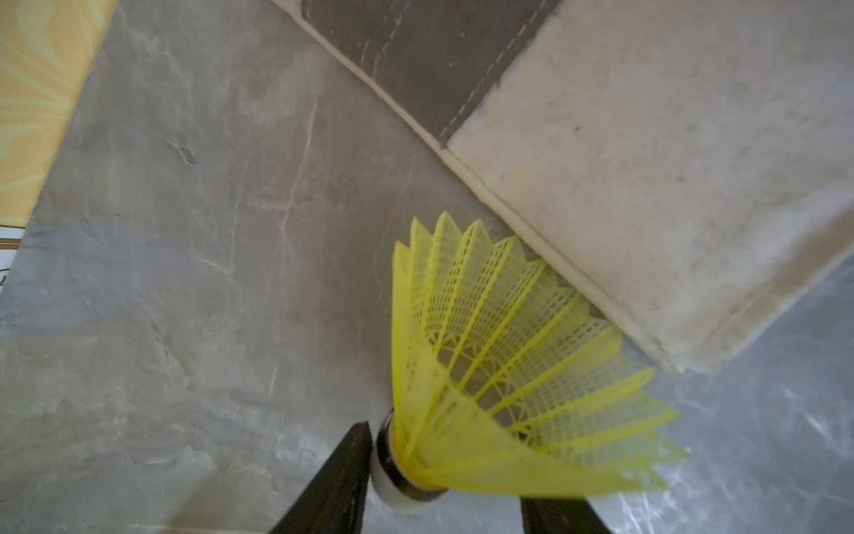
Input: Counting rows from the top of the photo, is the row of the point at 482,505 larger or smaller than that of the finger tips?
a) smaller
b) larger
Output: b)
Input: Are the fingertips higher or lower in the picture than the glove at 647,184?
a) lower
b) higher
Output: a)
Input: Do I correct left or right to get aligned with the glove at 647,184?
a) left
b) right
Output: b)
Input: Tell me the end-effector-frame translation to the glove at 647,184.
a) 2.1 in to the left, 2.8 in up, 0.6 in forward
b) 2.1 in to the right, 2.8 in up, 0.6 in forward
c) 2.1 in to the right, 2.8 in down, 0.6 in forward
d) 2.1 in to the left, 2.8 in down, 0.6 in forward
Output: b)
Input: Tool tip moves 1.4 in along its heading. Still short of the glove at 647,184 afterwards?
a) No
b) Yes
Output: a)
